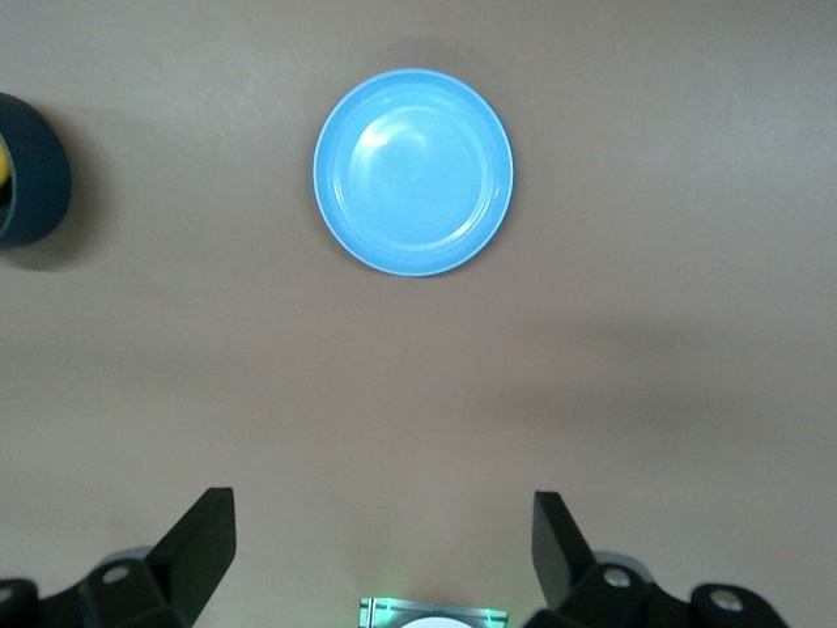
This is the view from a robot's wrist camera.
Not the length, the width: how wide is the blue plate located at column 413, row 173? 19.7 centimetres.
